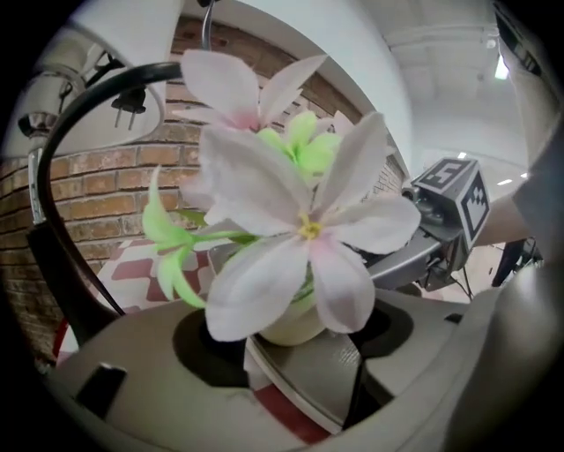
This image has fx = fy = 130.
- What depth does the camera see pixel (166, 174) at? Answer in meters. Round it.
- 0.26 m
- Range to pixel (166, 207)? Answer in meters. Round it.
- 0.27 m
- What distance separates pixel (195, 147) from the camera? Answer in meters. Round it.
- 0.28 m
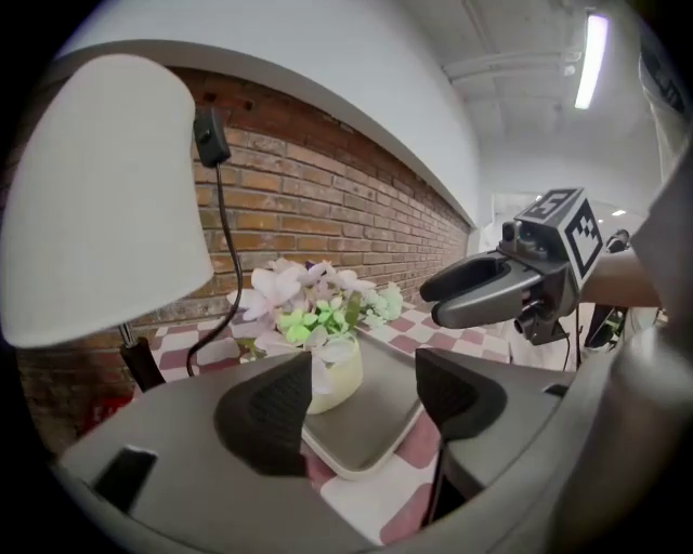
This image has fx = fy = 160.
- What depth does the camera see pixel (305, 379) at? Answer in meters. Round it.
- 0.08 m
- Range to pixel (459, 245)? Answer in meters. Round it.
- 1.98 m
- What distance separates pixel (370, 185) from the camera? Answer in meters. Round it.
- 0.69 m
